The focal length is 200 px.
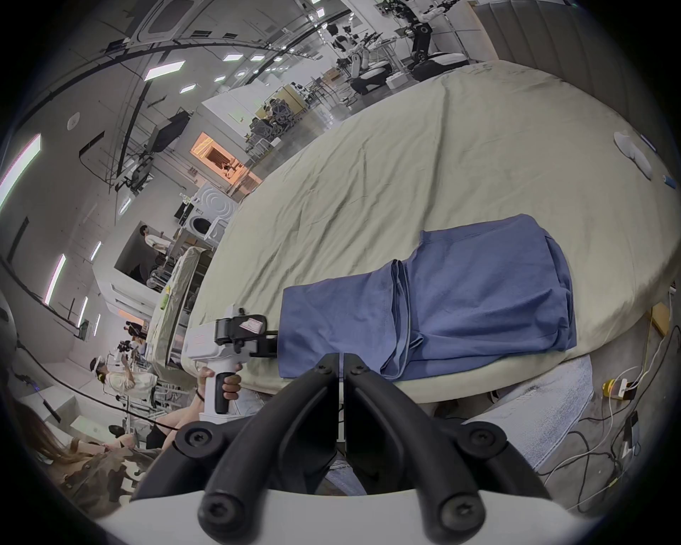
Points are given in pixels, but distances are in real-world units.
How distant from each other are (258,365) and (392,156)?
584 millimetres

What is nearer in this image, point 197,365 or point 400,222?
point 400,222

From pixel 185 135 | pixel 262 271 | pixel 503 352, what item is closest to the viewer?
pixel 503 352

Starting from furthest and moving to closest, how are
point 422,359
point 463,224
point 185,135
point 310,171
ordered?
point 185,135 > point 310,171 > point 463,224 > point 422,359

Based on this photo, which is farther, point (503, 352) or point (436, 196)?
point (436, 196)

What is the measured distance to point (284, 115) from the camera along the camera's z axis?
495.7 centimetres

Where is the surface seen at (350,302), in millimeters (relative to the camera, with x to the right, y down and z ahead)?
(16, 45, 300)

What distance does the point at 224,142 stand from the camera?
17.704 feet

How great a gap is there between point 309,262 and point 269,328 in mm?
169

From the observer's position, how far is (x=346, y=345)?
26.9 centimetres

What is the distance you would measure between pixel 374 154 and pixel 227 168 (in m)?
8.307

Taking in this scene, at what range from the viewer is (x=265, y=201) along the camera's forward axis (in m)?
0.899

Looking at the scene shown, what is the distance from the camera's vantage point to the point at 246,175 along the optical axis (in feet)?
17.800

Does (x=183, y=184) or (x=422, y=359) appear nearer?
(x=422, y=359)

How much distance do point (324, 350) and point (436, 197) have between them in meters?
0.310

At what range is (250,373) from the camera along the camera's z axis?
39.1cm

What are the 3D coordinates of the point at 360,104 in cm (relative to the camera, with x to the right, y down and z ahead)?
(33.4, -283.1, 260.5)

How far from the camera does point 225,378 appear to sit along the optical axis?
11.43 inches

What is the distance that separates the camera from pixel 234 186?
232.33 inches

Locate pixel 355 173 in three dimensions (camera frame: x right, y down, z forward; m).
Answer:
(0.041, -0.267, 0.499)

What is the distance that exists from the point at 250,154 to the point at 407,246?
7.194m

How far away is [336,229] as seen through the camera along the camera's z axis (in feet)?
1.398

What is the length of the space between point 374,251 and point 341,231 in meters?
0.107
